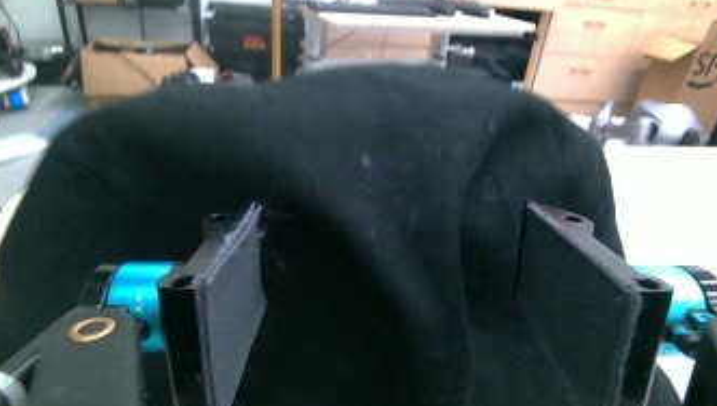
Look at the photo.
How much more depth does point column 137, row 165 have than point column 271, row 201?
2.6 cm.
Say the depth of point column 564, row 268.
8.6 cm.
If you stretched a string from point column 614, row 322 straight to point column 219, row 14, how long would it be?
295.8 cm.
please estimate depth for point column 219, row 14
268.5 cm.
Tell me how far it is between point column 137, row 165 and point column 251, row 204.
4.5 cm.
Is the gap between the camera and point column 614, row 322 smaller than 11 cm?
Yes.
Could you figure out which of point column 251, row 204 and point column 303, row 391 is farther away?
Point column 303, row 391.
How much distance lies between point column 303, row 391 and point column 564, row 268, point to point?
7.1 cm.
